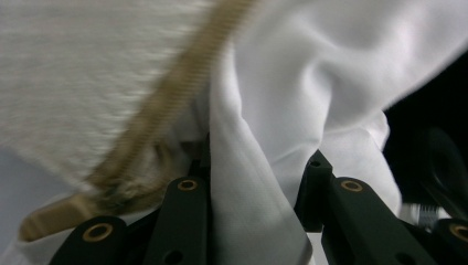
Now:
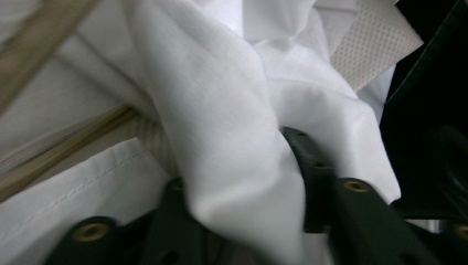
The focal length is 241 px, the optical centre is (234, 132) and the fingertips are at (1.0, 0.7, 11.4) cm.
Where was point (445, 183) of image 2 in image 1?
[428, 182]
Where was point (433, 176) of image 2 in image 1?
[418, 174]
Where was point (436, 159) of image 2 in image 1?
[422, 160]
